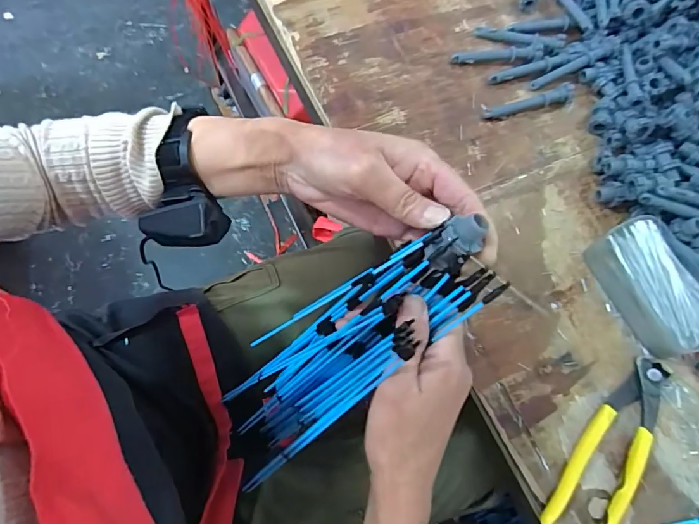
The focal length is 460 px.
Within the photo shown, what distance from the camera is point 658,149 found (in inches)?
17.98

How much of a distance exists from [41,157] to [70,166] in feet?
0.072

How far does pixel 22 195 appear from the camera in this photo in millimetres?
327

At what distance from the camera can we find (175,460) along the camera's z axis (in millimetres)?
446

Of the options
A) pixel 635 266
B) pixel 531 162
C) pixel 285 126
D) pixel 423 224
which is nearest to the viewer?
pixel 423 224

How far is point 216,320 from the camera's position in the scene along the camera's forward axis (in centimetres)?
48.6

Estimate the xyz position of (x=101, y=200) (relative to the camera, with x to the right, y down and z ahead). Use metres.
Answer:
(-0.199, -0.049, 0.362)

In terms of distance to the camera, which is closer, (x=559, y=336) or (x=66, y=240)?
(x=559, y=336)

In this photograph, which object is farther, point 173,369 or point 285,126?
point 173,369

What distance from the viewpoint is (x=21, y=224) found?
1.123ft

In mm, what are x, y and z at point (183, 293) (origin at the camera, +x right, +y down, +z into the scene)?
(-188, 36, 509)

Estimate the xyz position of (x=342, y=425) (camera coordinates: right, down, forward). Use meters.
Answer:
(-0.008, 0.180, 0.498)

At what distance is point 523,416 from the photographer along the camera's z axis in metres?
0.379

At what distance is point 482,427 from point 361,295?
215 mm

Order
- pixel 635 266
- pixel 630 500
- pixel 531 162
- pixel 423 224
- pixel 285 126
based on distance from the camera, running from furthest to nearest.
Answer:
1. pixel 531 162
2. pixel 635 266
3. pixel 630 500
4. pixel 285 126
5. pixel 423 224

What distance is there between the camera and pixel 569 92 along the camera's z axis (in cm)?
49.4

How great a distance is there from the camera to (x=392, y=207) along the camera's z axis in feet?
0.923

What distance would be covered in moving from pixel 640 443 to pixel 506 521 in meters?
0.759

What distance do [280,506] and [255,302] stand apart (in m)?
0.203

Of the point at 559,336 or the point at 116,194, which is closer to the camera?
the point at 116,194

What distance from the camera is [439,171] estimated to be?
0.921ft

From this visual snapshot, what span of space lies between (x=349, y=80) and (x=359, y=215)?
244 mm

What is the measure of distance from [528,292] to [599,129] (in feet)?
0.655
